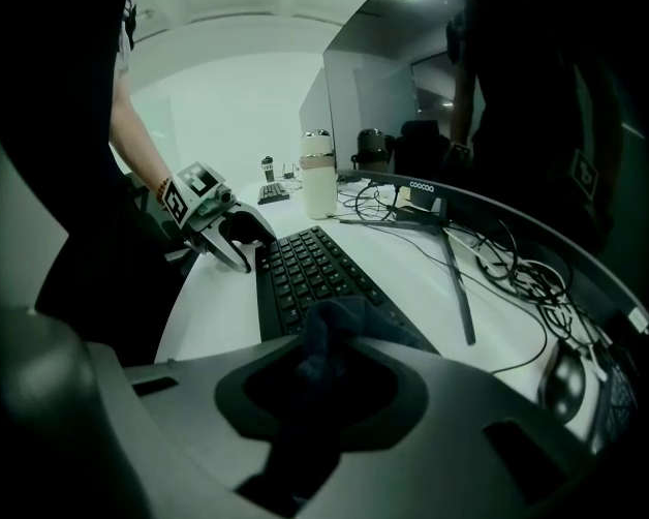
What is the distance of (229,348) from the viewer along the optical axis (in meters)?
0.137

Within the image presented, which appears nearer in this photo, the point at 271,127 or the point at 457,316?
the point at 457,316

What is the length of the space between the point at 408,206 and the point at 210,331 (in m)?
0.482

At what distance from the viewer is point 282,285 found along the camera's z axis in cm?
17.9

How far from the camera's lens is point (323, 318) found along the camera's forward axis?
0.346 feet

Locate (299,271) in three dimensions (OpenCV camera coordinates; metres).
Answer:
(-0.032, 0.015, 0.195)

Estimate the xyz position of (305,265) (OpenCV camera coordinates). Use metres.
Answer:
(-0.025, 0.007, 0.200)

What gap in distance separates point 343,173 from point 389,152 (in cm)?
17.7

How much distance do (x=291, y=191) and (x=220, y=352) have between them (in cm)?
75.5

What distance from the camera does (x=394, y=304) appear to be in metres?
0.134

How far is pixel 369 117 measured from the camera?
0.252 metres

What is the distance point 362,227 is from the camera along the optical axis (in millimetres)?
334

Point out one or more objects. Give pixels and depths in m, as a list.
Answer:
- keys [302,268]: 0.201 m
- dark blue cloth [339,332]: 0.103 m

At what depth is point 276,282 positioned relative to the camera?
0.184m

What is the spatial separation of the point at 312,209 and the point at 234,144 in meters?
1.652

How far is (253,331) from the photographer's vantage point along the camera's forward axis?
154 millimetres

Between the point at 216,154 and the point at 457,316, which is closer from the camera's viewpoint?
the point at 457,316

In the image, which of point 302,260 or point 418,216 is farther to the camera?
point 418,216
